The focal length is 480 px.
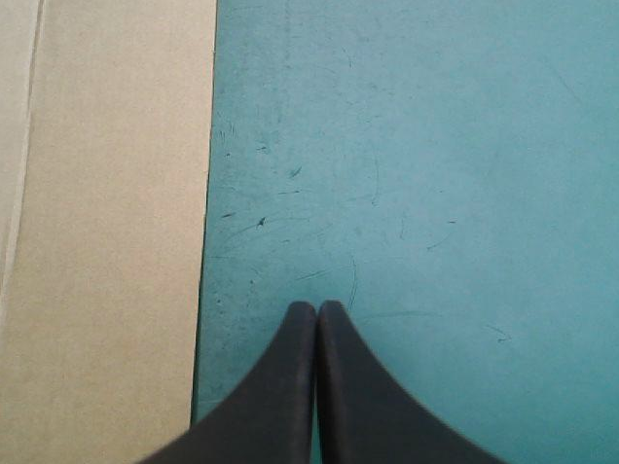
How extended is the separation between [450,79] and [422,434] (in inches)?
9.47

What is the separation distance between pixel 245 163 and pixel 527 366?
179mm

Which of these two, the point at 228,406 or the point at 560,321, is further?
the point at 560,321

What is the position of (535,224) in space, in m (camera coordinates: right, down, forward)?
(0.120, -0.004, 0.258)

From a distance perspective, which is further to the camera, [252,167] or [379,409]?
[252,167]

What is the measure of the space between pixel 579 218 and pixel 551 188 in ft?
0.069

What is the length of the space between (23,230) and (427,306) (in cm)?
21.1

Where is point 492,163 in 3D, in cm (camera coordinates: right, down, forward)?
(10.0, -3.7, 26.2)

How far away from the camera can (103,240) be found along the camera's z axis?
0.250 m

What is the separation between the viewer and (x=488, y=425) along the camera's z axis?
0.242 metres

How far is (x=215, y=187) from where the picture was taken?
0.854ft

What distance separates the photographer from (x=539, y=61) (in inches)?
10.67

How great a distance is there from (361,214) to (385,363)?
77 mm

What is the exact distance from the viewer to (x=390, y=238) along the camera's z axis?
0.841 ft

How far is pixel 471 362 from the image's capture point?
0.247 metres

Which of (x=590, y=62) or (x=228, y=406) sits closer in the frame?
(x=228, y=406)

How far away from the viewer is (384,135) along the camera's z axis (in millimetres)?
265

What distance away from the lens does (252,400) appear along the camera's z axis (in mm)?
78

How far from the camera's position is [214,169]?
0.262 m

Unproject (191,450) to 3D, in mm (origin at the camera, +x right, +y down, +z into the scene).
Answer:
(-15, 28, 63)
